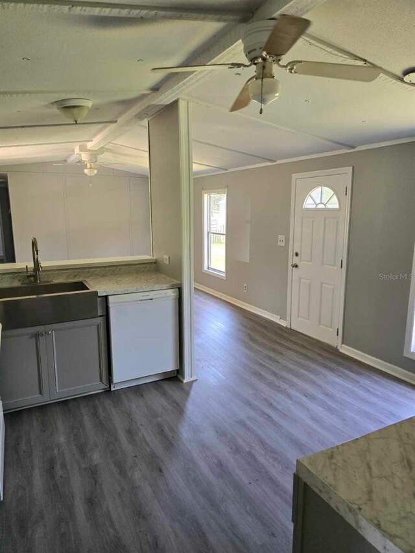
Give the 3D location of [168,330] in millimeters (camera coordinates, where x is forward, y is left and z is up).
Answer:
(3400, 361, -503)

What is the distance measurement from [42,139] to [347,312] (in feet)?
12.9

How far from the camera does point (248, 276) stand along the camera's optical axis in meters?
5.89

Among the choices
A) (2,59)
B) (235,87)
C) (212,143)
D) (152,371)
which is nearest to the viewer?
(2,59)

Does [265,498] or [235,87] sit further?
[235,87]

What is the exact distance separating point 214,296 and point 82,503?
16.1 feet

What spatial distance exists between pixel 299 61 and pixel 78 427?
2732 millimetres

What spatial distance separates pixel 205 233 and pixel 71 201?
271cm

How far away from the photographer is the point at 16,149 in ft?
14.9

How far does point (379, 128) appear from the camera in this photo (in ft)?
10.3

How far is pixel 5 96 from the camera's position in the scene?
92.3 inches

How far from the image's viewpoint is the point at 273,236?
5.22 metres

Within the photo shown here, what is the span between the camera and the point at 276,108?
9.46 feet

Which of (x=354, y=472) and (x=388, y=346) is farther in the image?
(x=388, y=346)

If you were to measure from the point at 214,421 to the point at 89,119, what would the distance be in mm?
2922

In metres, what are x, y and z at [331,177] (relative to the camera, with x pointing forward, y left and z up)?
(4.23, -1.44, 1.15)

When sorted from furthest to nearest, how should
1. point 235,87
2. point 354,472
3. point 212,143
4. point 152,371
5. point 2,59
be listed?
1. point 212,143
2. point 152,371
3. point 235,87
4. point 2,59
5. point 354,472

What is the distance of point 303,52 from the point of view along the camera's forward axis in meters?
1.98

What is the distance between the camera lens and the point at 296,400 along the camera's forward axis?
3.13 m

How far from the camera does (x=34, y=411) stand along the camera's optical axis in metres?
2.94

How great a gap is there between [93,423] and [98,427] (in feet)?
0.24

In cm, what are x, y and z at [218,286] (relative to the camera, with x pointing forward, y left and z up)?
(677, -21, -19)

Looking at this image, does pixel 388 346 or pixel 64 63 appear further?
pixel 388 346
